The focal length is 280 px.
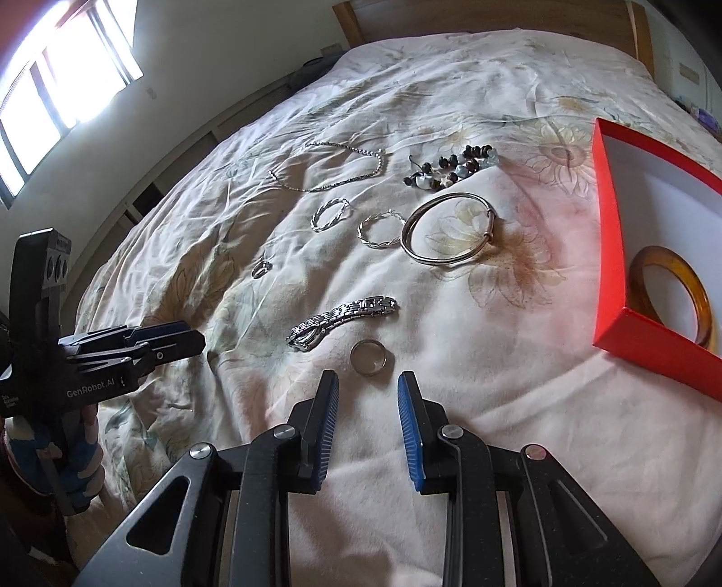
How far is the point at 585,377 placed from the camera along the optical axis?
0.103 metres

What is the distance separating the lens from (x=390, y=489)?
11.1 cm

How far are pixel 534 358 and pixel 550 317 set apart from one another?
0.026 meters

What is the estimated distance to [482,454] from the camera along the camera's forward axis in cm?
6.6

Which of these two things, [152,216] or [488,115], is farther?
[152,216]

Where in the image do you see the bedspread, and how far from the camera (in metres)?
[497, 429], 0.109 metres

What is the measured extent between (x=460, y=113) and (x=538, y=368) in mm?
321

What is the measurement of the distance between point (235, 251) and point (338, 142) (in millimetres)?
178

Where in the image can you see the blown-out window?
[68,68]

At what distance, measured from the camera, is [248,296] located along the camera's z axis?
0.704 feet

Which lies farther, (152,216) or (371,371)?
(152,216)

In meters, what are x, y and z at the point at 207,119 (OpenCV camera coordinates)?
(-0.907, -1.062, 1.109)

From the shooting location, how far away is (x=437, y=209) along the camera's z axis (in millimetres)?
195

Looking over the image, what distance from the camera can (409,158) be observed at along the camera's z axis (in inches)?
9.87

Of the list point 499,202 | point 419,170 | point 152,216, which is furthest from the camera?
point 152,216

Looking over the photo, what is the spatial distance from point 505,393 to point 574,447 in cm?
4.6

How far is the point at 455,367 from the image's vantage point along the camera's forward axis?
133mm

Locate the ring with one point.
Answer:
(369, 357)

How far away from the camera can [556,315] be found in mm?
127

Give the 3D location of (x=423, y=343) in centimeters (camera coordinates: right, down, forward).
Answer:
(3.0, 1.9, 14.6)
